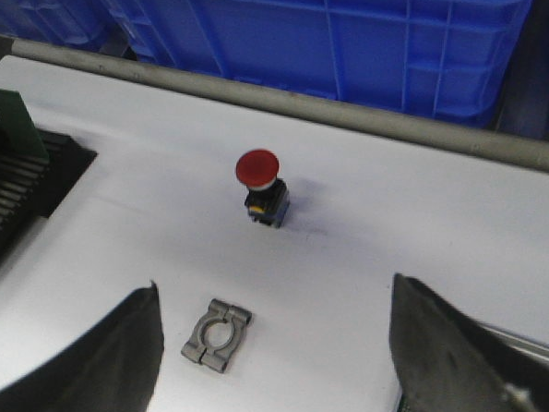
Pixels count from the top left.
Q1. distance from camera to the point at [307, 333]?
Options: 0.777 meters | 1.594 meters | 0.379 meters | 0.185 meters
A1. 0.379 meters

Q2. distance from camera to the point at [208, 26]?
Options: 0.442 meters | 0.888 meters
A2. 0.442 meters

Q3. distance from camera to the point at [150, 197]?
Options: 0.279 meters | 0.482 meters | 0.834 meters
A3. 0.482 meters

